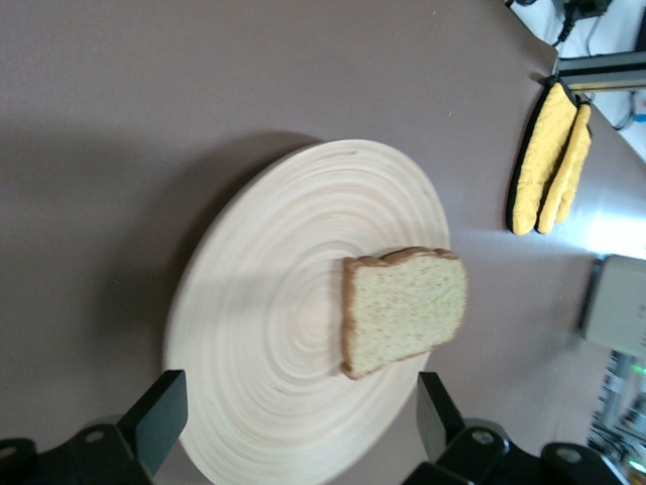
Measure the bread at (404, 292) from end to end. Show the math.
Physical size ~ 11.2 cm
Edges: (404, 250), (404, 358)
Size in the image = 358 - 250 = 108 px
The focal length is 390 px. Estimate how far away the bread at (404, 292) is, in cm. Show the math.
Depth = focal length * physical size / size in the image = 390 * 11.2 / 108 = 40.4 cm
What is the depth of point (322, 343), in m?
0.364
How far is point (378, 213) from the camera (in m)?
0.360
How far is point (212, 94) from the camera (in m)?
0.258
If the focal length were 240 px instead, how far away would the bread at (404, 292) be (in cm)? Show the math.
Depth = focal length * physical size / size in the image = 240 * 11.2 / 108 = 24.9 cm
